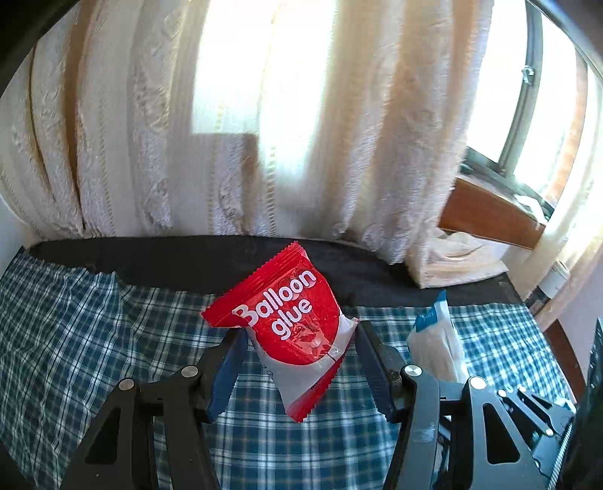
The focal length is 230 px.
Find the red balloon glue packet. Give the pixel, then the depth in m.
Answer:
[291,320], 0.108 m

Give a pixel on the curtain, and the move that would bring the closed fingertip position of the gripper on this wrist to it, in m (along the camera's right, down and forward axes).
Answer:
[264,132], offset (-0.039, -0.169, 0.075)

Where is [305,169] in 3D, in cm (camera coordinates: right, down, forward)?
(0.3, -9.7, 22.1)

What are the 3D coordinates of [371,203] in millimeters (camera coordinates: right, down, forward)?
(72, -64, 230)

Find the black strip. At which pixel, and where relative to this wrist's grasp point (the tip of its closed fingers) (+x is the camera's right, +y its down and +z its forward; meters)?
(189, 260), offset (-0.157, -0.041, 0.163)

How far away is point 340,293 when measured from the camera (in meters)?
0.304

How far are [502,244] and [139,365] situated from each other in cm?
77.9

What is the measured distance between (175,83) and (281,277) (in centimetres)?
23.5

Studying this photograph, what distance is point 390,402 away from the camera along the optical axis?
0.212 feet

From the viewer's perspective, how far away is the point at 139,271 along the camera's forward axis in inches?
10.43

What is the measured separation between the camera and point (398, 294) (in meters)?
0.317

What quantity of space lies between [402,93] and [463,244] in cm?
31.5

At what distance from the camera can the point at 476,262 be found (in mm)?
379

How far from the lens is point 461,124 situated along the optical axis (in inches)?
5.98

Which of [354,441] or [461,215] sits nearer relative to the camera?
[354,441]

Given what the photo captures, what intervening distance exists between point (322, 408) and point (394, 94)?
0.283m

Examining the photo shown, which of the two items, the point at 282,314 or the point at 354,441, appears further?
the point at 354,441

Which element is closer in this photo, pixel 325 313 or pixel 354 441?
pixel 325 313

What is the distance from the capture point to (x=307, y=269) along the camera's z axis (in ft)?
0.400

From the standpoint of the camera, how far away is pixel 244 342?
106 millimetres
